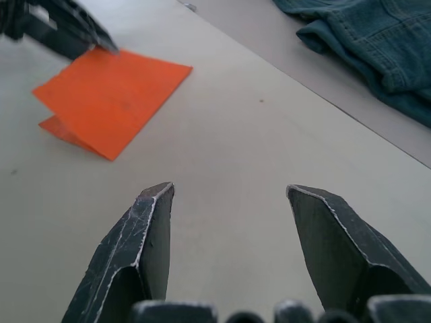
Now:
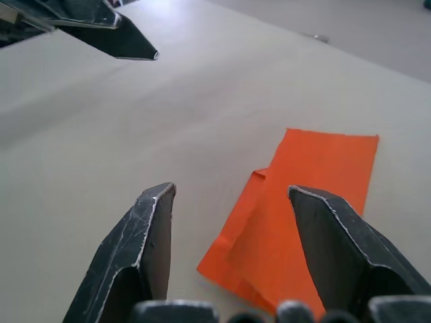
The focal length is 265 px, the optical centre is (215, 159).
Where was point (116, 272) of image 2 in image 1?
on the gripper
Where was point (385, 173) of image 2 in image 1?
[200, 95]
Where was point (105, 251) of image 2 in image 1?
on the gripper
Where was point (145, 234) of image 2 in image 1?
on the gripper
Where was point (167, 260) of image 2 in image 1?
on the gripper
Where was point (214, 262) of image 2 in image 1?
[60, 129]
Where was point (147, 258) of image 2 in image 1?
on the gripper
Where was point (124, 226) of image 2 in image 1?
on the gripper
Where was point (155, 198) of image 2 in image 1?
on the gripper
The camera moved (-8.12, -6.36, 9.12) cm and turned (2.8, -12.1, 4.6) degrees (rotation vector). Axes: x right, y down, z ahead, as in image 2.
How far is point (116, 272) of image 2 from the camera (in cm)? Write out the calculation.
In image 1: it moves with the camera, so can't triangulate
Estimated depth ≈ 5.7 cm
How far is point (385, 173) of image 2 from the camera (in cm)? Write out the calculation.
In image 1: (200, 95)
Lens distortion: small
Without the rotation = (200, 95) rotated by (-2.8, 12.1, -4.6) degrees = (252, 107)
Parallax in x = 252 − 385 = -133 px
Pixels from centre = 252 − 215 = 37 px
Depth = (focal length × move right − pixels from centre × move ahead) ÷ parallax = (265 × (-8.12) − 37 × 9.12) ÷ (-133) = (-2151.8 − 337.44) ÷ (-133) = -2489.24 ÷ (-133) = 18.7 cm
